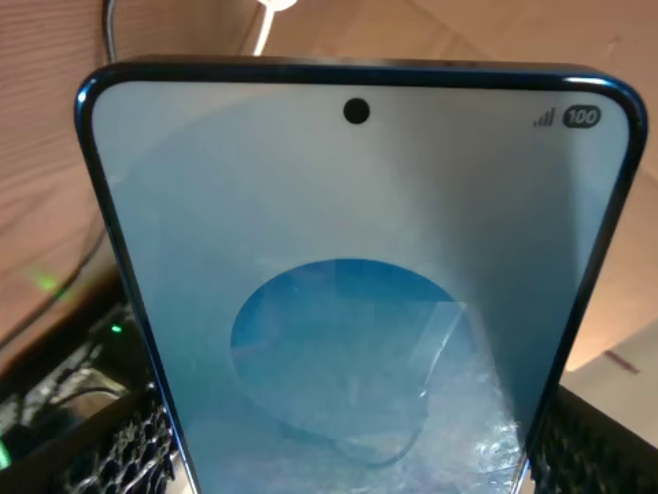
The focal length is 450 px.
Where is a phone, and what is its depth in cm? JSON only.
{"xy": [362, 212], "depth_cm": 6.8}
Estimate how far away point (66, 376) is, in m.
0.434
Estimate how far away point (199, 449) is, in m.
0.095
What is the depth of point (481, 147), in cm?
6.3
